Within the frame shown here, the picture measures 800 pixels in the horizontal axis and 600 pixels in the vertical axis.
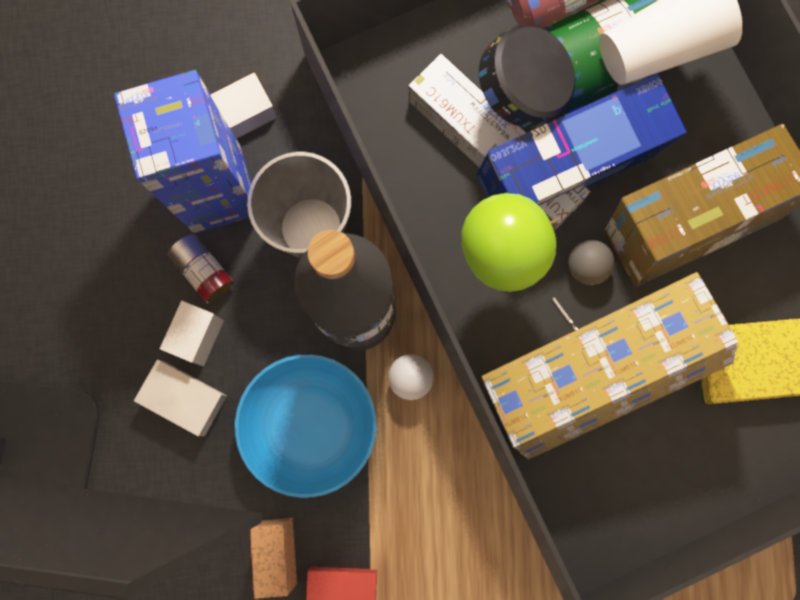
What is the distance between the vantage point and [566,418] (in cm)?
79.0

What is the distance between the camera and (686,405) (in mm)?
889

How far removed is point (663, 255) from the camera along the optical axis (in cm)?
80.9

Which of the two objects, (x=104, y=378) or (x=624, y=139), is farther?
(x=104, y=378)

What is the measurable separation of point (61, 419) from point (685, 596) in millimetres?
613

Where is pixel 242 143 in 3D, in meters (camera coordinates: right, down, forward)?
(-0.159, -0.158, 0.936)

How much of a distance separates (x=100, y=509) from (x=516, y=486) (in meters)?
0.351

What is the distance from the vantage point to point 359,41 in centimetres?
94.6

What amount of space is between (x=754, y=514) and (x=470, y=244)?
1.235 feet

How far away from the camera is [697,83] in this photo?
36.84 inches

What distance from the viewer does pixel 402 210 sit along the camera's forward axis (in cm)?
92.0

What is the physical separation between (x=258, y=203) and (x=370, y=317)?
19.1 cm

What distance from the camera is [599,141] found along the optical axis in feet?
2.712

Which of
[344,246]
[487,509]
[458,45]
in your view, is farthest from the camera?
[458,45]

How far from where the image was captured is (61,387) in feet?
2.931

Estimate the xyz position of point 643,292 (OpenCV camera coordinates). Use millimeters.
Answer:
(238, -7, 905)

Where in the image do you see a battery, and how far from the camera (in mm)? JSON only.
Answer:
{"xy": [200, 268], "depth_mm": 884}

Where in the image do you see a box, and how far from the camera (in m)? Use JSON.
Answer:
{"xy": [273, 558], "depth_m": 0.809}

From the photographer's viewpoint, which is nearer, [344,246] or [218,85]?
[344,246]
